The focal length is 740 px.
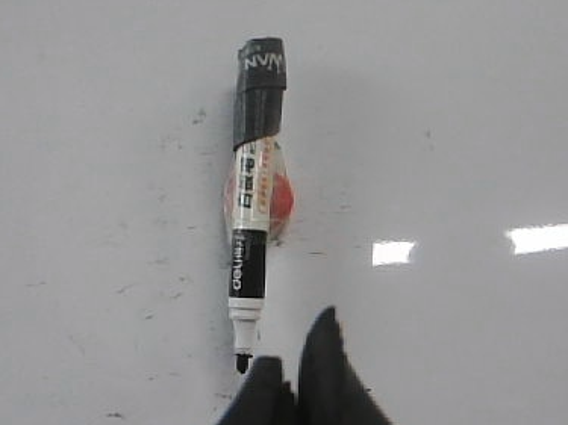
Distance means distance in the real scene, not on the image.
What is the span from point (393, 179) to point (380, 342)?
7.3 cm

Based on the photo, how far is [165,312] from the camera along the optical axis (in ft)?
1.085

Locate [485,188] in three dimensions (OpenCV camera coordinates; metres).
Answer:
(0.089, -0.011, 0.329)

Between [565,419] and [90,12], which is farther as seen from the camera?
[90,12]

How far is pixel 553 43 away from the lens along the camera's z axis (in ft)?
1.096

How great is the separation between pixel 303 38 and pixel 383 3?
0.039 metres

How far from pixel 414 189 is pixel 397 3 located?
0.278ft

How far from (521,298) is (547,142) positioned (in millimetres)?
70

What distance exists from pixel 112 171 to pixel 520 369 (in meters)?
0.199

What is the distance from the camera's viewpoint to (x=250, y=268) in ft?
1.014

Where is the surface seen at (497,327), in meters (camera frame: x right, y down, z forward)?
(0.093, 0.050, 0.320)

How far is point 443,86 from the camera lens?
1.099 feet

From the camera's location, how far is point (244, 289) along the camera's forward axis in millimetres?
310

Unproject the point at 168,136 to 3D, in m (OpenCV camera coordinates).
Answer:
(-0.052, -0.034, 0.339)

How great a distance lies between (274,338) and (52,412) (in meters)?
0.103

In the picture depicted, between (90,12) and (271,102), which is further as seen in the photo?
(90,12)

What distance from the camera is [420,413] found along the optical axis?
31.7cm

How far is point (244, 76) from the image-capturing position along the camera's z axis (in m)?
0.313

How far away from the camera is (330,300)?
32.7cm

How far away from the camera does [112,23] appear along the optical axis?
34.7cm
